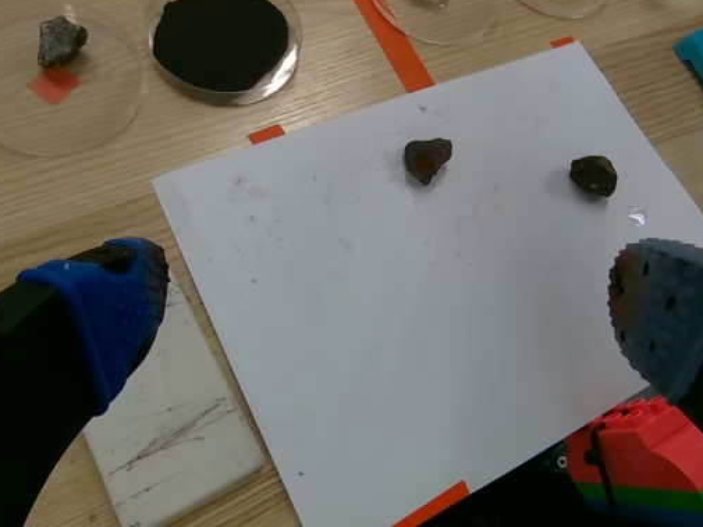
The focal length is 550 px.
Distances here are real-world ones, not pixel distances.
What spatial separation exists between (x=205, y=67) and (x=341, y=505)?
23.9 cm

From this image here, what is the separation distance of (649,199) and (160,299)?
1.058ft

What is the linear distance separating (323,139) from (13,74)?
0.166 m

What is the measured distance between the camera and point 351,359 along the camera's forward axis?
10.50 inches

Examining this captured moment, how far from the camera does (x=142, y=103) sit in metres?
0.291

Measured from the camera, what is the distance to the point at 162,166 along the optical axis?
28.1 centimetres

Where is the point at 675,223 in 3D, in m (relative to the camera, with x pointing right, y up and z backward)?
(0.199, 0.025, -0.338)

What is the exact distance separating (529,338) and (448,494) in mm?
91

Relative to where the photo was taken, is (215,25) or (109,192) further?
(215,25)

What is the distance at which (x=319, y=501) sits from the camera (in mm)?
242

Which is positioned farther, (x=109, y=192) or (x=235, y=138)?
(x=235, y=138)

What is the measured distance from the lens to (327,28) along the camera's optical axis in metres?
0.333

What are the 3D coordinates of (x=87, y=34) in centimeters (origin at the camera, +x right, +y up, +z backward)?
(-13.9, 12.1, -28.4)

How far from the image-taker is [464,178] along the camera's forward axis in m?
0.316

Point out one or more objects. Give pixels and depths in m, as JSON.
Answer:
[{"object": "white paper", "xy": [380, 342], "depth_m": 0.273}]

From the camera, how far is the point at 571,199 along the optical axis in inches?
12.86

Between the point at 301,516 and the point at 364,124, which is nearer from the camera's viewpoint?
the point at 301,516

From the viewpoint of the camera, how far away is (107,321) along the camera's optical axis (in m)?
0.092
